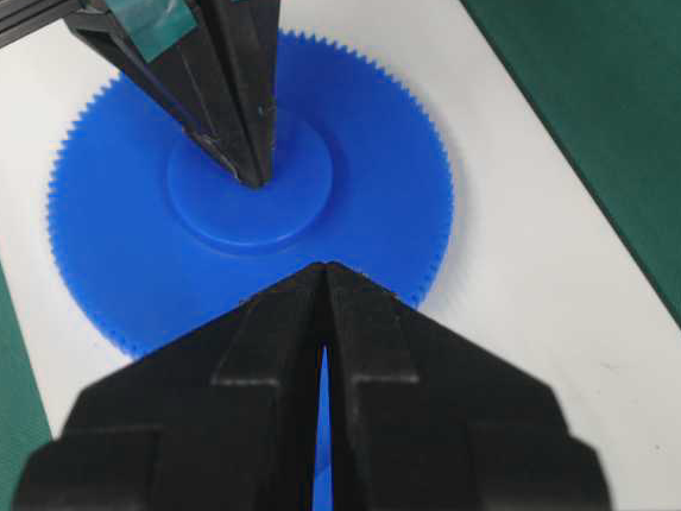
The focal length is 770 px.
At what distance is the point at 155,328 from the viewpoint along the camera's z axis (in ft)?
0.92

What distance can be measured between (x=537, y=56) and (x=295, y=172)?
0.411 feet

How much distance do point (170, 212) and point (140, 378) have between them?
0.731 feet

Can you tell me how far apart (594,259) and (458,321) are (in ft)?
0.19

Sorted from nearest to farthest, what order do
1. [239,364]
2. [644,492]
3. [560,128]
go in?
[239,364] → [644,492] → [560,128]

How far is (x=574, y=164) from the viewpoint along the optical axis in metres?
0.32

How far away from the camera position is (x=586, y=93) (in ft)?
1.11

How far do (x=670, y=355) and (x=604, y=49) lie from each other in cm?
14.3

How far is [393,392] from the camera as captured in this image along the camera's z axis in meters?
0.09

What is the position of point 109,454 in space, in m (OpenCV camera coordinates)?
(-0.021, 0.018, 0.071)

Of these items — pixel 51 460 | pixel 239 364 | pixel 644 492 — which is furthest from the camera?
pixel 644 492

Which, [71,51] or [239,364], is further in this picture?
[71,51]

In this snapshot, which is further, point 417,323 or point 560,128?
point 560,128

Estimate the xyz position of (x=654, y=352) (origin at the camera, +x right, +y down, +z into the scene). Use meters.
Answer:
(0.114, 0.035, 0.283)

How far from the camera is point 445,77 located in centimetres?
33.8

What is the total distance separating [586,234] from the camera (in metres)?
0.30

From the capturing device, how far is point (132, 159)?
31.2cm

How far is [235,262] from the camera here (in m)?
0.30

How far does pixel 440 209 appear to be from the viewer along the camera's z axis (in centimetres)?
30.3

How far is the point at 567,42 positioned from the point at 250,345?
0.968 ft

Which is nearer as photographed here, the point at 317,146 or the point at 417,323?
the point at 417,323

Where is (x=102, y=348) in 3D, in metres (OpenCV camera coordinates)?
(-0.092, 0.036, 0.297)

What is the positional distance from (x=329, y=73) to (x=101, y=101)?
9.7 centimetres
